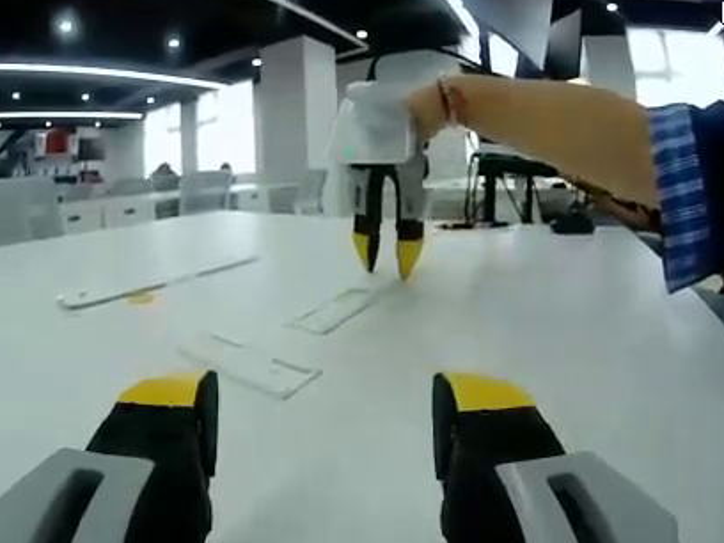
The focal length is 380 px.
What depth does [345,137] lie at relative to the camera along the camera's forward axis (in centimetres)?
31.1

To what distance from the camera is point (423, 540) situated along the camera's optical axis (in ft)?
0.381

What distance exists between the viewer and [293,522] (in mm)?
126

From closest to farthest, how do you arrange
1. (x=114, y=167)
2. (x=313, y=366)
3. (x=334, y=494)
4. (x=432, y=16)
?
(x=334, y=494), (x=313, y=366), (x=432, y=16), (x=114, y=167)

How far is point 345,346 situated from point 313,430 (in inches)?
3.80

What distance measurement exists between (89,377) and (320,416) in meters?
0.164

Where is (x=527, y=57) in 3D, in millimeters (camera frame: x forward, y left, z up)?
(1006, -569, 673)

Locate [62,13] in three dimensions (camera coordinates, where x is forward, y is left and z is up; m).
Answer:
(2.150, 2.930, 2.484)

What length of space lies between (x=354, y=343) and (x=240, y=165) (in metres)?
5.776

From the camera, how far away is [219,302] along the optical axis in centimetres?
36.2

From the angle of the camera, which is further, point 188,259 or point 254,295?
point 188,259

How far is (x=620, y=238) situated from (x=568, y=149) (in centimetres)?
39.7

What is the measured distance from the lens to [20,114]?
357.3cm

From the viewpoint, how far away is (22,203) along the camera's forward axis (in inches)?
28.43

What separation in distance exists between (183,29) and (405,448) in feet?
15.558

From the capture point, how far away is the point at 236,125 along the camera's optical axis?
534.8 centimetres

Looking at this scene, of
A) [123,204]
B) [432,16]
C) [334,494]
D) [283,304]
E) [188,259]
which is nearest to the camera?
[334,494]

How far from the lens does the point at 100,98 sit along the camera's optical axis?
462.9 cm

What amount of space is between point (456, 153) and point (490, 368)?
444.8 cm

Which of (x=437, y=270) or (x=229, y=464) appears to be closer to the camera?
(x=229, y=464)

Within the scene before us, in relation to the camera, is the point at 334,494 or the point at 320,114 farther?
the point at 320,114

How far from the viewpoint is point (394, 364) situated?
0.828ft

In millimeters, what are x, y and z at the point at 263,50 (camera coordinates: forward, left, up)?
(4055, 1207, 2779)
